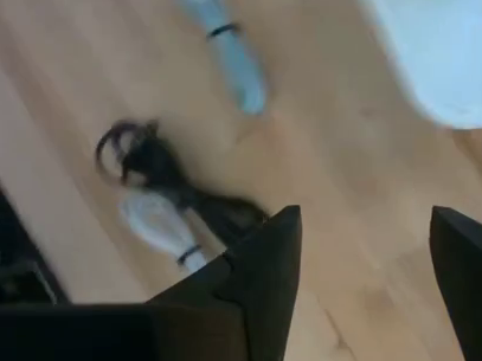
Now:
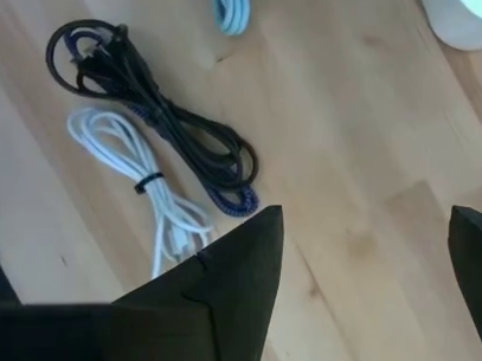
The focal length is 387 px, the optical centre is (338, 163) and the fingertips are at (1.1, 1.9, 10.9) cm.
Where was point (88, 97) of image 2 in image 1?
[135, 189]
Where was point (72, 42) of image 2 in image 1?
[117, 142]
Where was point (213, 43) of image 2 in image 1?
[232, 126]
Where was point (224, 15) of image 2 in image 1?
[243, 100]
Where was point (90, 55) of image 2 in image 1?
[131, 150]
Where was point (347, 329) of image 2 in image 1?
out of view
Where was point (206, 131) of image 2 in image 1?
[230, 209]
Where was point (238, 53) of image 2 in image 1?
[255, 132]
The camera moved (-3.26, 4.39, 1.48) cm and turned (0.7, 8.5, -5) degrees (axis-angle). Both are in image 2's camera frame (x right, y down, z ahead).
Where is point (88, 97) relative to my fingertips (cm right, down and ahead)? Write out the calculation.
Match in image 1: (135, 189)
Lens distortion: small
Corrected for the turn = (135, 189) rotated by (-0.7, -8.5, 5) degrees = (53, 174)
Parallax in y = 174 - 97 = 77 px
Pixels from centre = 174 - 163 = 11 px
Depth = (focal length · move down - pixels from centre · move ahead) / parallax = (387 · 4.39 - 11 · 1.48) / 77 = (1698.93 - 16.28) / 77 = 1682.65 / 77 = 21.9 cm
Right of the camera ≈ -14.4 cm
Down from the camera ≈ -3.7 cm
Offset = (right, down, depth) - fingertips = (-14.4, -3.7, 21.9) - (1.1, 1.9, 10.9) = (-15.5, -5.6, 11.0) cm
If I closed now, would that point be between the fingertips? no
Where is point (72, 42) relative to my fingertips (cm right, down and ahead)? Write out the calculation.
Match in image 1: (117, 142)
Lens distortion: small
Corrected for the turn = (117, 142) rotated by (-0.7, -8.5, 5) degrees = (36, 121)
Parallax in y = 121 - 42 = 79 px
Pixels from centre = 121 - 163 = -42 px
Depth = (focal length · move down - pixels from centre · move ahead) / parallax = (387 · 4.39 - (-42) · 1.48) / 79 = (1698.93 - (-62.16)) / 79 = 1761.09 / 79 = 22.3 cm
Right of the camera ≈ -15.5 cm
Down from the camera ≈ -7.1 cm
Offset = (right, down, depth) - fingertips = (-15.5, -7.1, 22.3) - (1.1, 1.9, 10.9) = (-16.6, -9.0, 11.4) cm
If I closed now, would that point be between the fingertips? no
